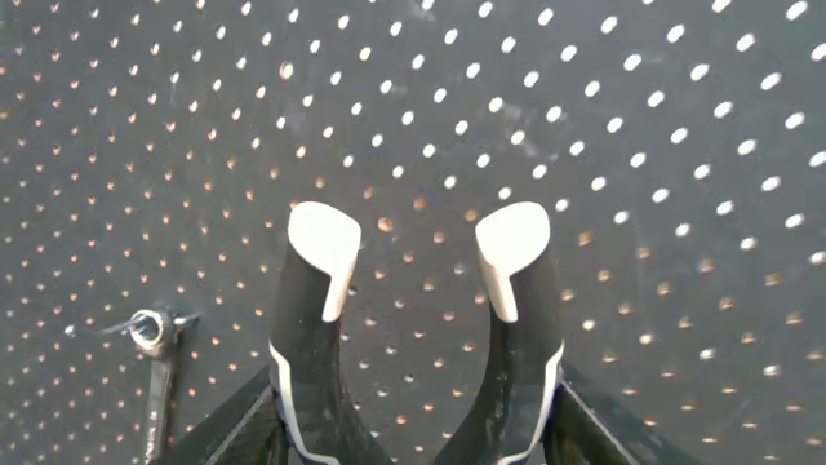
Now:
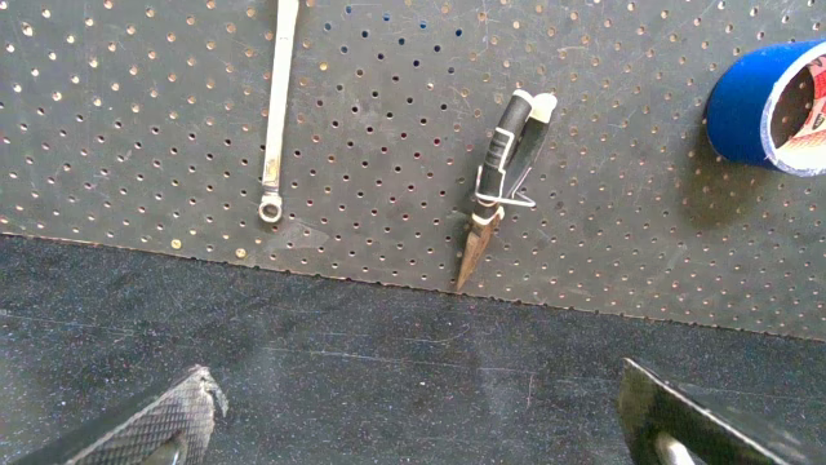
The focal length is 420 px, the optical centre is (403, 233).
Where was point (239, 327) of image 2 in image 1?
out of view
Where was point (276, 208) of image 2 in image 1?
out of view
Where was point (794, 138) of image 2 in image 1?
out of view
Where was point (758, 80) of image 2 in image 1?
out of view
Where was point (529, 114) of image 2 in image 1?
out of view
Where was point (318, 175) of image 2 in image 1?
out of view
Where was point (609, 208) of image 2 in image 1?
out of view
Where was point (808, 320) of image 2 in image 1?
out of view
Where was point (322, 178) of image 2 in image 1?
out of view
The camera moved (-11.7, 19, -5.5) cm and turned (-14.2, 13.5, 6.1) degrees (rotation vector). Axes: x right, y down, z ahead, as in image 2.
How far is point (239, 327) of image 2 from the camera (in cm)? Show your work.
Match in image 1: out of view, so can't triangulate
Depth ≈ 30.8 cm
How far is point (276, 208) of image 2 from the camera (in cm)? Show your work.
Match in image 1: out of view, so can't triangulate
Depth ≈ 34.3 cm
